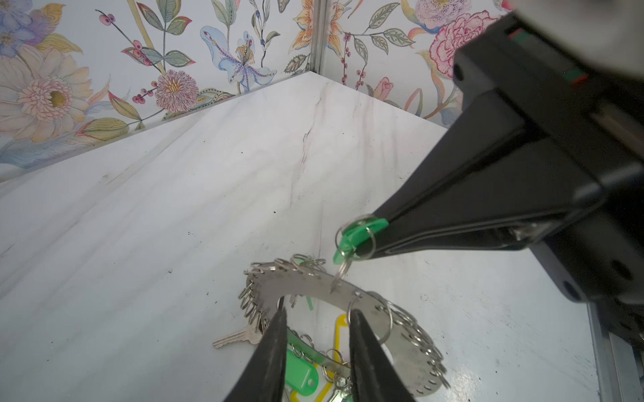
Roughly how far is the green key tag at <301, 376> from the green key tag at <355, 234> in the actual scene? 17.3 cm
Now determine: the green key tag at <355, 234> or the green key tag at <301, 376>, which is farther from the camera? The green key tag at <301, 376> is deeper.
